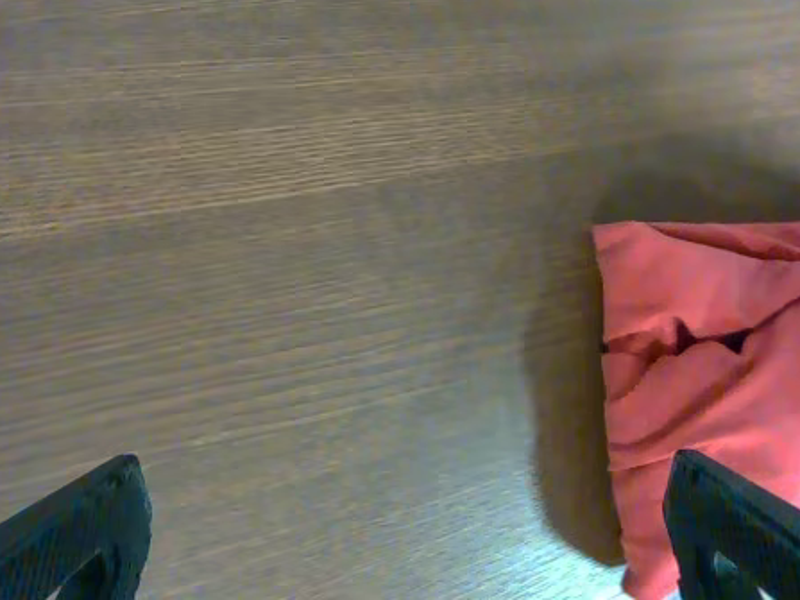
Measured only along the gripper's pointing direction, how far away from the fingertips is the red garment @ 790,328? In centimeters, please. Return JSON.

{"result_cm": 16.1}

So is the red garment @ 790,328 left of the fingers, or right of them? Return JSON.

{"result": "right"}

